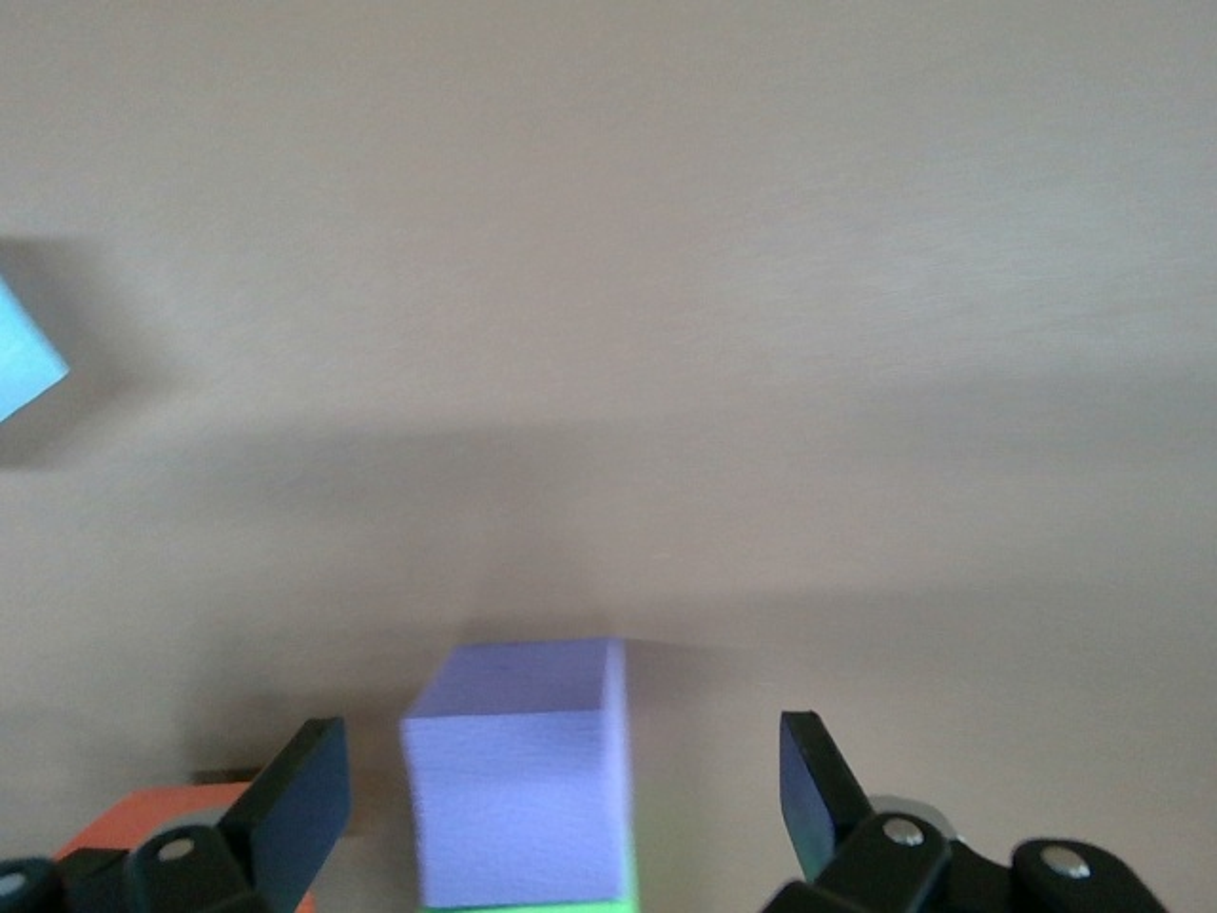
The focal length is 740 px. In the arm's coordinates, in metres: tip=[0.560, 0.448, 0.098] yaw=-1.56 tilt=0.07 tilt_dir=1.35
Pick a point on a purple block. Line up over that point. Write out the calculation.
Purple block: at (518, 733)
Going straight down, the gripper lands at: (597, 599)
Offset right in the image ≈ -0.018 m
Offset up in the image ≈ -0.022 m
Image right, in the arm's axes = (cos(yaw), sin(yaw)) = (cos(-1.56), sin(-1.56)) = (0.011, -1.000)
Image up, in the arm's axes = (-sin(yaw), cos(yaw)) = (1.000, 0.011)
Move = offset right · image right + offset up · image up = -0.018 · (0.011, -1.000) + (-0.022) · (1.000, 0.011) = (-0.022, 0.018) m
Goal = tip + move = (0.560, 0.448) + (-0.022, 0.018) = (0.538, 0.466) m
Length of the move = √((-0.022)² + 0.018²) = 0.028 m
Lined up to begin with (within 0.02 m)? 0.028 ≥ 0.02, so no
